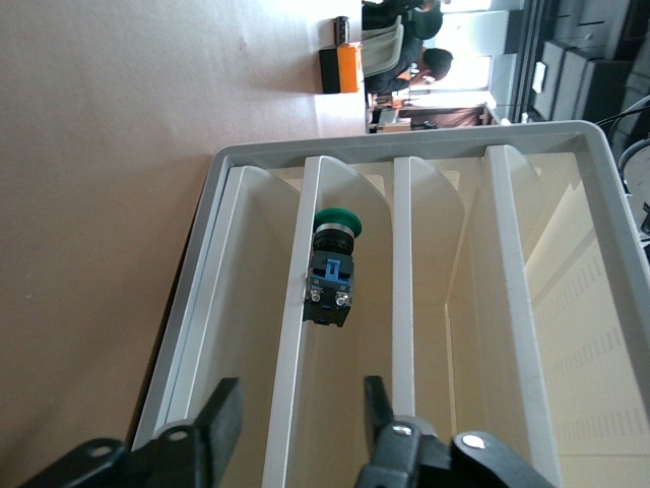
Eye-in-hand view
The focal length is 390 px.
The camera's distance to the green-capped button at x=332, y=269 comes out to 0.250 metres.
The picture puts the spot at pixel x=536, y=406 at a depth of 0.192 metres.
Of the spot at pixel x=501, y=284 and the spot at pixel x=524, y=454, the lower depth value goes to the spot at pixel x=524, y=454.
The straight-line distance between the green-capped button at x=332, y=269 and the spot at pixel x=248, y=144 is 0.132 metres.
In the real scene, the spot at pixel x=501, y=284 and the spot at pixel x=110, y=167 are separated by 0.233 metres, point to point.
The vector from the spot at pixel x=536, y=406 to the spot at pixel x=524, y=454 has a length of 0.025 metres.
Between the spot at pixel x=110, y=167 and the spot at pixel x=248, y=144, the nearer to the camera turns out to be the spot at pixel x=110, y=167.
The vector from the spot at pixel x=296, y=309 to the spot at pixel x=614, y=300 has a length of 0.192 metres.
